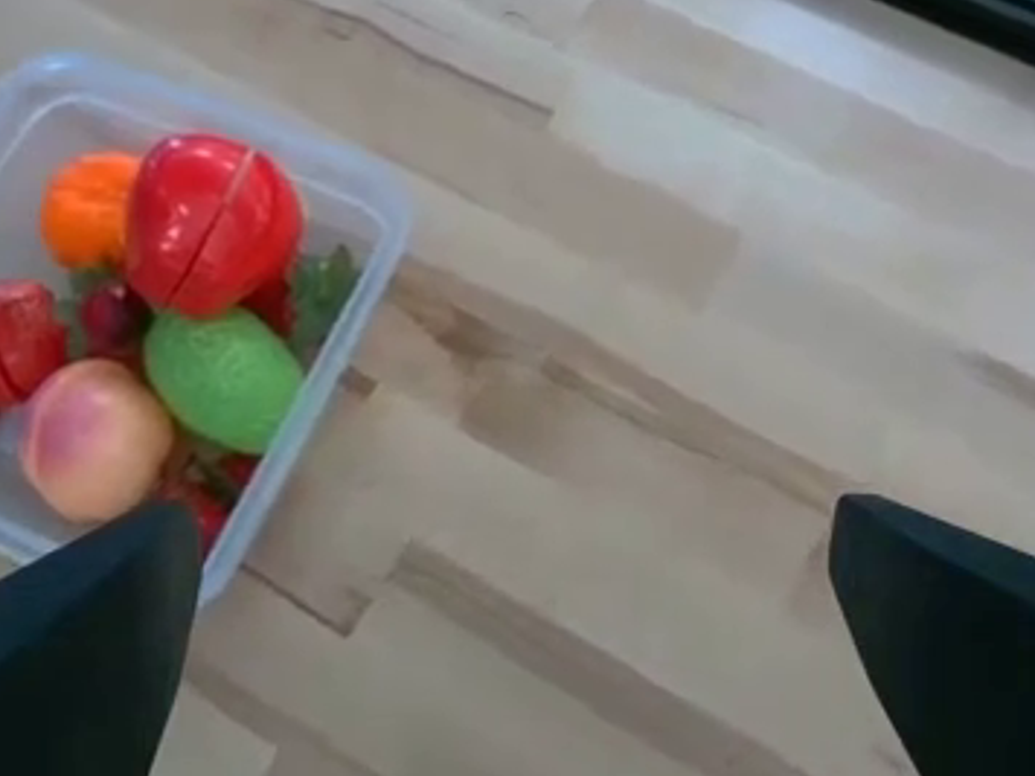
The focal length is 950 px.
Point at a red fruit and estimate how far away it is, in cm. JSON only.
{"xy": [216, 213], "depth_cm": 30.8}
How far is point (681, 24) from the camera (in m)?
0.429
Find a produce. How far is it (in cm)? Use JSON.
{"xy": [100, 431], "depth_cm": 32.4}
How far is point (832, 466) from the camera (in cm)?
35.5
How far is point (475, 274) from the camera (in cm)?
38.9
